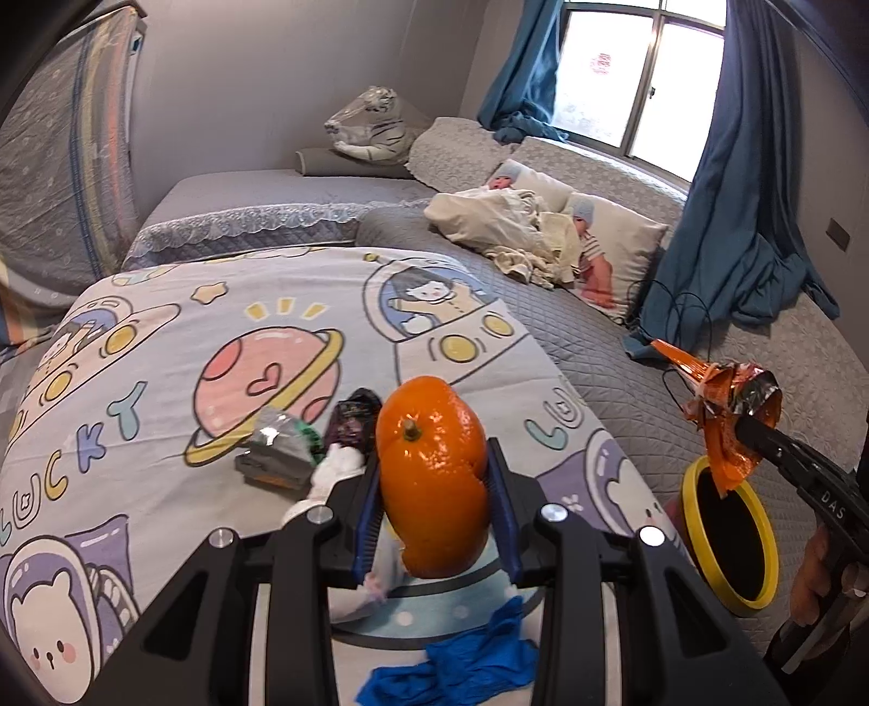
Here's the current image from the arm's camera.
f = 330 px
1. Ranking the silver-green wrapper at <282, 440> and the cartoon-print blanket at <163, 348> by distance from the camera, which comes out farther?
the cartoon-print blanket
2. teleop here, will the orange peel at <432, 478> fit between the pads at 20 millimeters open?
nope
